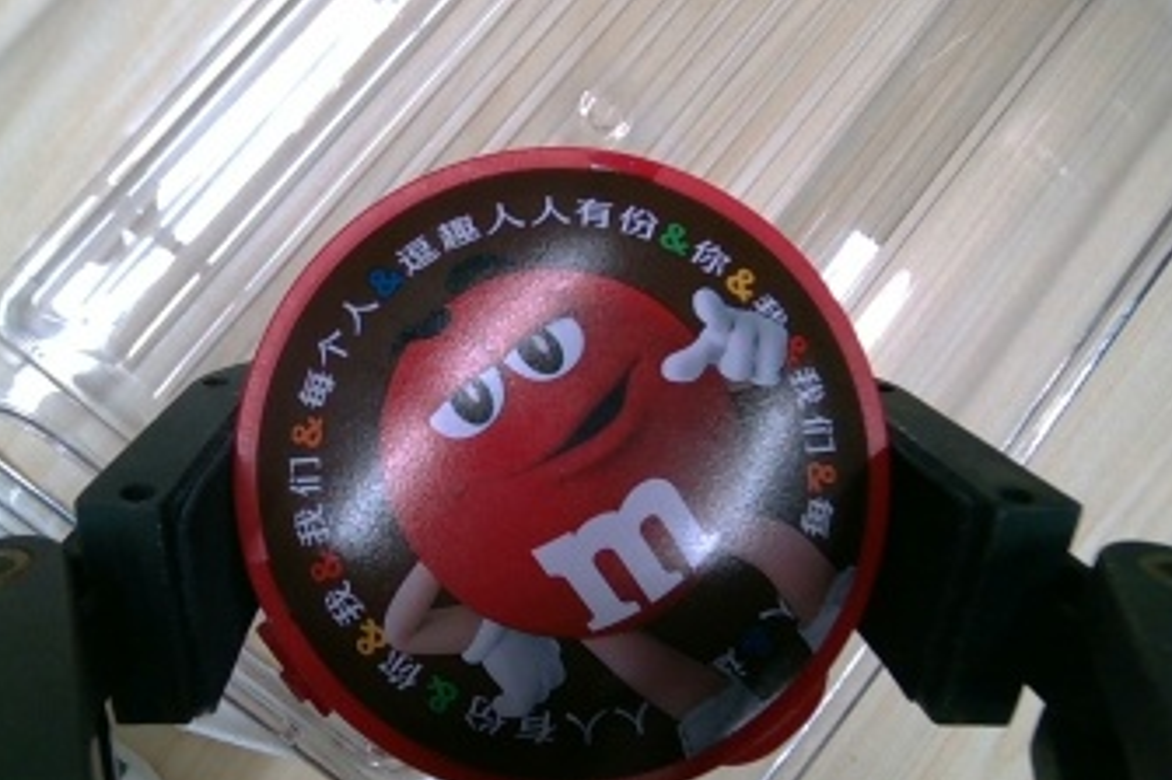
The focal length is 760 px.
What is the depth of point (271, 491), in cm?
7.6
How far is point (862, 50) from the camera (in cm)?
19.1
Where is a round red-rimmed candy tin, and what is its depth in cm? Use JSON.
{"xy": [565, 428], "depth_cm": 7.4}
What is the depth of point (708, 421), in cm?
7.4
